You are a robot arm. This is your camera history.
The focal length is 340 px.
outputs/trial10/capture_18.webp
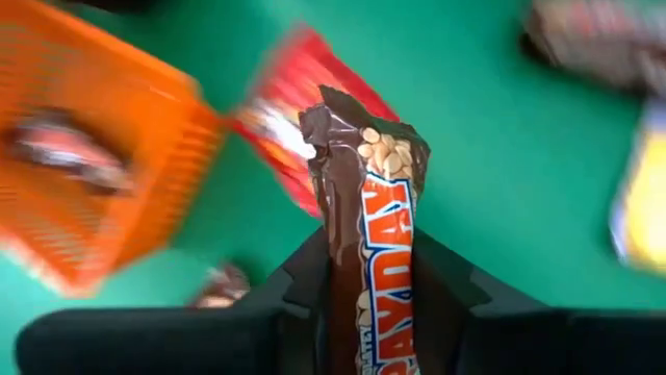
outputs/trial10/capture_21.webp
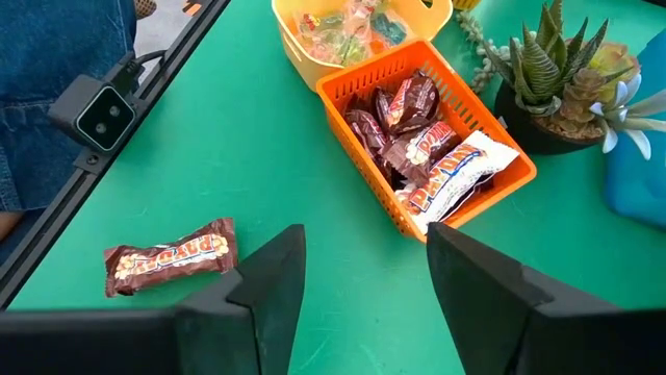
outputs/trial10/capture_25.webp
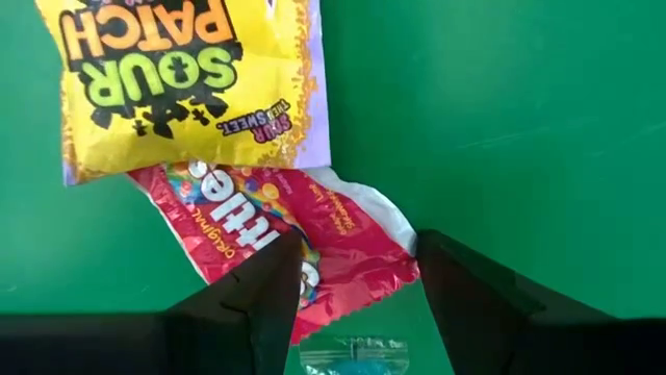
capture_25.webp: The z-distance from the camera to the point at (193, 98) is 7.9 cm.
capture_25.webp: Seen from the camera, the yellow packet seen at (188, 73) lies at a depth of 7.8 cm.
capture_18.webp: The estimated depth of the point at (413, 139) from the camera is 9.1 cm.
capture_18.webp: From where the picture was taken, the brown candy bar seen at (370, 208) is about 8.0 cm away.
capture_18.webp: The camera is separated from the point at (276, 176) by 19.4 cm.
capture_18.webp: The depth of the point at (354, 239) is 8.0 cm.
